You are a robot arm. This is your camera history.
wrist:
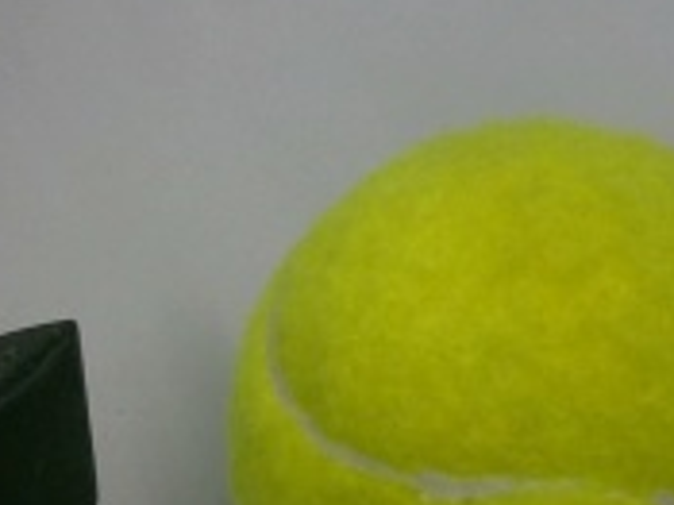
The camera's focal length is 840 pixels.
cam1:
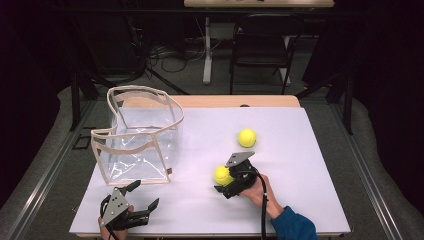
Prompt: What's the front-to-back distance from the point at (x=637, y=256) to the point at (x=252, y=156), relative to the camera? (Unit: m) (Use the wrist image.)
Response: 0.101

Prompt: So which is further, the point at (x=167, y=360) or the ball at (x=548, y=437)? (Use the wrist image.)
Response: point at (x=167, y=360)

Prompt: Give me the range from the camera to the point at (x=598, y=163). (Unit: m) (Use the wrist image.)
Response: 0.066

